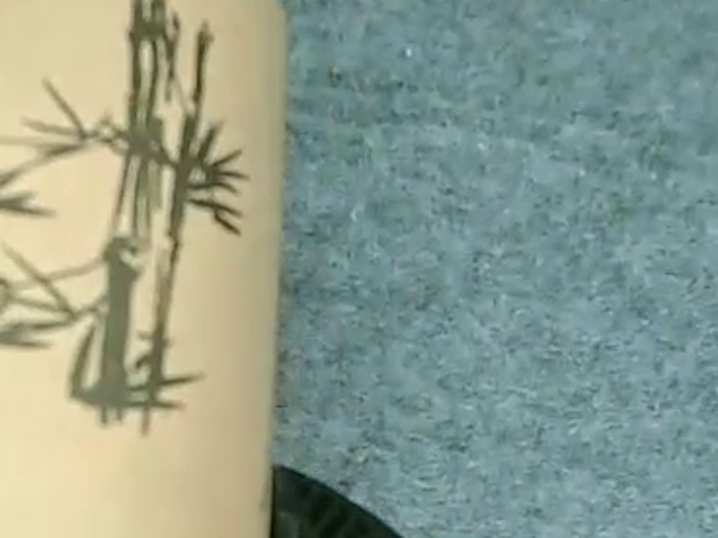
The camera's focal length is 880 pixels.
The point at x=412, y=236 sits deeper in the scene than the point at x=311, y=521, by 0.100 metres.
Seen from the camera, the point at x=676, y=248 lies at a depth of 0.217 metres.
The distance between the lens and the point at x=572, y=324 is 0.222 metres.
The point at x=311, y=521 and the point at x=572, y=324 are 0.125 metres apart.
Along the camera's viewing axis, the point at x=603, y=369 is 0.226 metres out.
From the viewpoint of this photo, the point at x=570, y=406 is 0.228 metres away.
